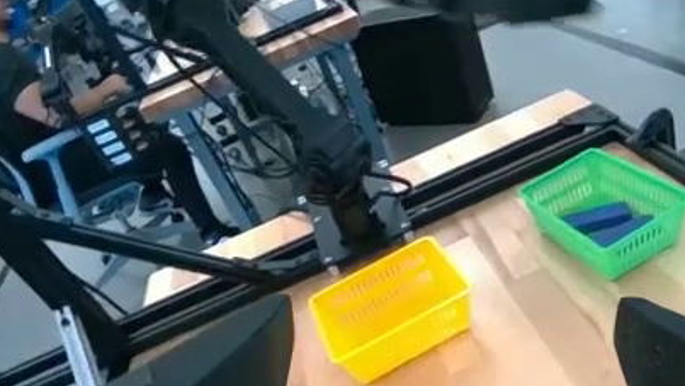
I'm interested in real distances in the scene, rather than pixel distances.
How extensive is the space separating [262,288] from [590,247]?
1.360ft

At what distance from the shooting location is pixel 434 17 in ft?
8.34

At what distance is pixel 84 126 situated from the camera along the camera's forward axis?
1.97 m

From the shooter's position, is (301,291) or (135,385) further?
(301,291)

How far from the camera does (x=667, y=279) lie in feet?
1.63

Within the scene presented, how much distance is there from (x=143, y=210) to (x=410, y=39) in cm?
142.6

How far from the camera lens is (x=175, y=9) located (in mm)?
669

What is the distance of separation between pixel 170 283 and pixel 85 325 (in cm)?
15.6

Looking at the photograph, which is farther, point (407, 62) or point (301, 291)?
point (407, 62)

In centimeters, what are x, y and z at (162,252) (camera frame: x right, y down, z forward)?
(-21.6, 7.3, 69.1)

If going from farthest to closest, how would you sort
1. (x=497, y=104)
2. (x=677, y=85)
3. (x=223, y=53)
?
1. (x=497, y=104)
2. (x=677, y=85)
3. (x=223, y=53)

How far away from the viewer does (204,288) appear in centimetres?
76.9

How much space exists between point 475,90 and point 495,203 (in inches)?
84.14

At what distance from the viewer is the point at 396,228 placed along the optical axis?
707 millimetres

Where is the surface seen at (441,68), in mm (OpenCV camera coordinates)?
(481, -595, 2665)

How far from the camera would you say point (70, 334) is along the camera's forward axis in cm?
69.1

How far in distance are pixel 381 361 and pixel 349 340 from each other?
2.96 inches

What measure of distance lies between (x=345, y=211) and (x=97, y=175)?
1.69 meters

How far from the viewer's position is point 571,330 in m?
0.50

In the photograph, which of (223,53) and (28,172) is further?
(28,172)

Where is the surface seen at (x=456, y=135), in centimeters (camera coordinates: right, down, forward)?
(56.4, -28.3, 269.3)

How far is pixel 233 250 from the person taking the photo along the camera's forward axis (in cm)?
86.6

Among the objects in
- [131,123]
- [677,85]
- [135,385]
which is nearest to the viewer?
[135,385]
